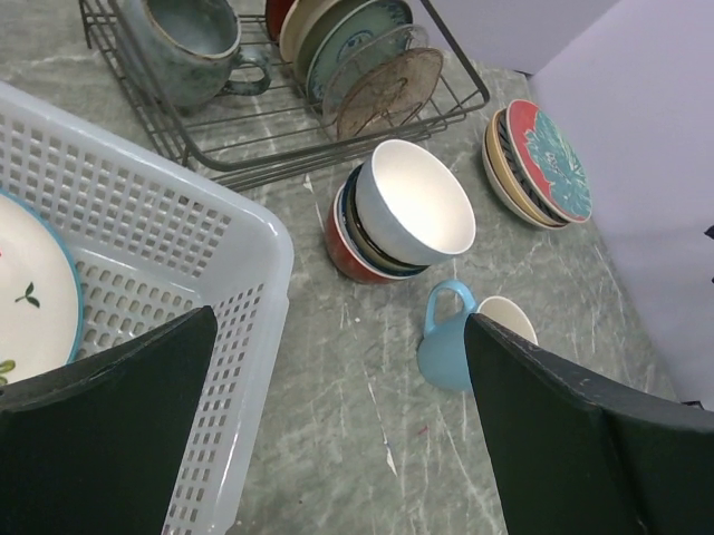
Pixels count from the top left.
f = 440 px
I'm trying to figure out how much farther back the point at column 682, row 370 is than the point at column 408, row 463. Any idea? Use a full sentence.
The front-to-back separation from the point at column 408, row 463 back to the point at column 682, row 370 is 349 mm.
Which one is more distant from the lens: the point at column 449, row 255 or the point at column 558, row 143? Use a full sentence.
Between the point at column 449, row 255 and the point at column 558, row 143, the object deeper in the scene is the point at column 558, row 143.
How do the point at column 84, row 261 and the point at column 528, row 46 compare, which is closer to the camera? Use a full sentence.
Of the point at column 84, row 261 and the point at column 528, row 46, the shallower in depth is the point at column 84, row 261.
